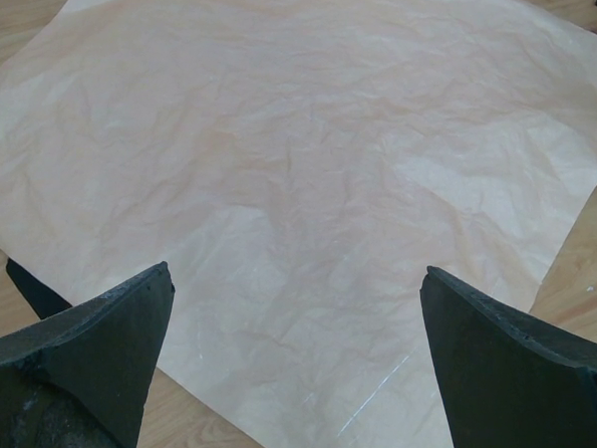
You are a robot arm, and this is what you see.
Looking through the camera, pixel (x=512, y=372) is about 8.6 cm away.
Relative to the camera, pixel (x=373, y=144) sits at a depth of 41.9 cm.
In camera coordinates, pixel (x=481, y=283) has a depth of 37.9 cm.
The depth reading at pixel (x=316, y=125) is 42.4 cm.
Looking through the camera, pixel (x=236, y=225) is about 37.8 cm away.
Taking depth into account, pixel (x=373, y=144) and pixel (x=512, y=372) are 35.1 cm apart.
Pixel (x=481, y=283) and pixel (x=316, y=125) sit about 21.1 cm from each other.
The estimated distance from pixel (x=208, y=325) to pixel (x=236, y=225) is 8.8 cm.
